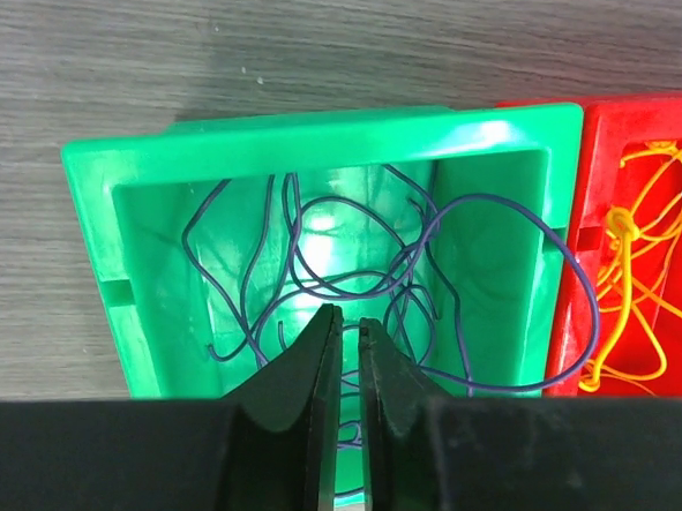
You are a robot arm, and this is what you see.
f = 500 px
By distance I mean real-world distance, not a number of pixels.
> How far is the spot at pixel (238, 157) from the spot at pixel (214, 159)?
About 0.5 cm.
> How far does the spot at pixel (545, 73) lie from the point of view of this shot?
About 19.2 cm.
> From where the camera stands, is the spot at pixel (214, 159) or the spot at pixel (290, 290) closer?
The spot at pixel (214, 159).
